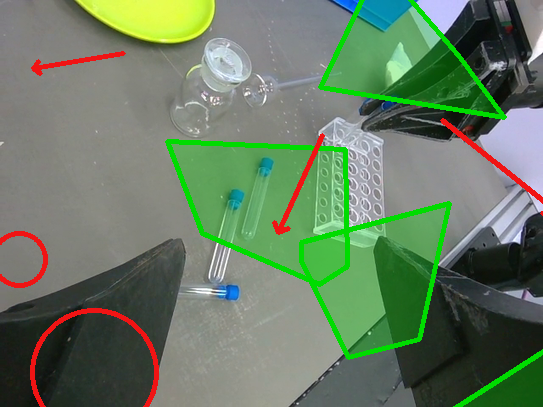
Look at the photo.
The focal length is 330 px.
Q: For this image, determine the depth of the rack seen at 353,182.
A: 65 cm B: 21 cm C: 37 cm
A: C
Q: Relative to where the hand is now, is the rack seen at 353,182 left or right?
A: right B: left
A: A
